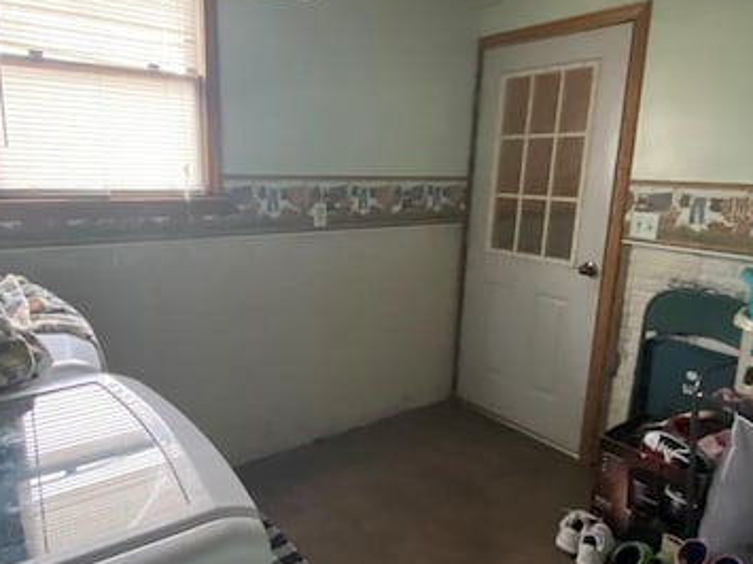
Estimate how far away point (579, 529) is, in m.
2.143
